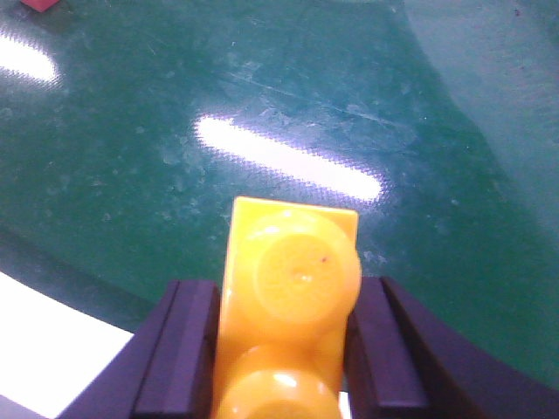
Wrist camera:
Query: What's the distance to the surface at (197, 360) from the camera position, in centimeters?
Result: 8.2 cm.
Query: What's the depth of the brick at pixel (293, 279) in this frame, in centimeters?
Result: 9.4 cm.
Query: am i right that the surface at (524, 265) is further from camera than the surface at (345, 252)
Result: Yes.
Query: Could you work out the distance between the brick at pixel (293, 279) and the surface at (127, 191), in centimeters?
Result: 30.6 cm.
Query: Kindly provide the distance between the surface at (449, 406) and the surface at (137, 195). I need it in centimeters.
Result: 33.5 cm.
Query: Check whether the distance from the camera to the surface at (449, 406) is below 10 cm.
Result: Yes.
